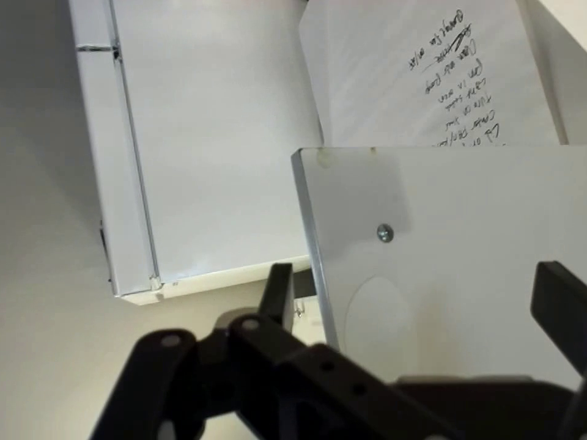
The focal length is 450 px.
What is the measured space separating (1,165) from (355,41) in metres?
1.326

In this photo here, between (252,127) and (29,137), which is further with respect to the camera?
(29,137)

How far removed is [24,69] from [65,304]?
0.830 m

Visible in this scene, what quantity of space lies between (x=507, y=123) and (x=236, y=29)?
88.6 cm

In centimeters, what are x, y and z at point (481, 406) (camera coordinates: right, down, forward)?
(3.7, 3.7, 8.5)

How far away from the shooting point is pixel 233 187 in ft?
3.742

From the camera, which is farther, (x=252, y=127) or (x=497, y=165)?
(x=252, y=127)

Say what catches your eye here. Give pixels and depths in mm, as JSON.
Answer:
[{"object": "cabinet door", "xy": [487, 226], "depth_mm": 245}]

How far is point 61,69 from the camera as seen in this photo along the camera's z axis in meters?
1.672

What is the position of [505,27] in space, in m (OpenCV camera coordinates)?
(0.244, -0.222, 0.499)

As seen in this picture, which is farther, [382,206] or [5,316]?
[5,316]

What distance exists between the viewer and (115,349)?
1.572m

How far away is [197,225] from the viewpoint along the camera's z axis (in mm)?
1109

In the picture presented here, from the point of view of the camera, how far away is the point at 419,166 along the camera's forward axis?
23.6 cm

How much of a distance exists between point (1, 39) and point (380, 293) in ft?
6.245

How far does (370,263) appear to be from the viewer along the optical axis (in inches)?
8.25

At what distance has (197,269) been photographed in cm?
109.6

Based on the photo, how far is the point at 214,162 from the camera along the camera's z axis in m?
1.137
